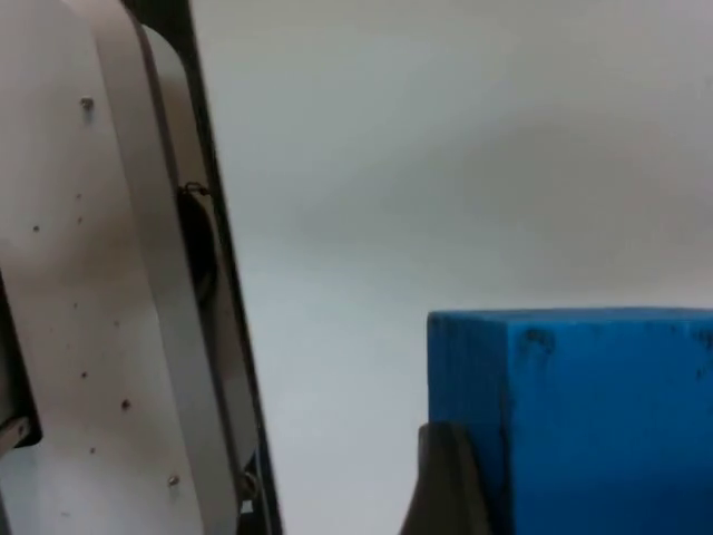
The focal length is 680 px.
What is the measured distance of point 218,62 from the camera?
24.5 centimetres

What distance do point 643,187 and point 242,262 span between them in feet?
0.51

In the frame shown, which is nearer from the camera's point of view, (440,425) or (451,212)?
(440,425)

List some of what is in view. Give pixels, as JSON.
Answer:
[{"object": "blue block", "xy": [568, 390]}]

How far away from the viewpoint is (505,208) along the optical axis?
0.854 ft

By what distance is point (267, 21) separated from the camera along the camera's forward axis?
0.801ft

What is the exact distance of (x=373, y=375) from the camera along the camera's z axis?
0.27 metres

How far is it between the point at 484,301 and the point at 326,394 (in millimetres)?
72

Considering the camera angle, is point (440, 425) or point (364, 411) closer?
point (440, 425)

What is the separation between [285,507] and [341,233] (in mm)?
113

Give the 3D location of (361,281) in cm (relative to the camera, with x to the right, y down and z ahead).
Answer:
(0.2, -0.2, 26.1)

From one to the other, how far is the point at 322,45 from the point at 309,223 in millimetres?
64

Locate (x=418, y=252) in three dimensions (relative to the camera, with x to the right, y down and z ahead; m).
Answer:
(0.024, -0.013, 0.261)

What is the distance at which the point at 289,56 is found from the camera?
0.809ft

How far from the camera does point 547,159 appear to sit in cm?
25.8

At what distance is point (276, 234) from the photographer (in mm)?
257

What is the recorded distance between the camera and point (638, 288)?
268mm
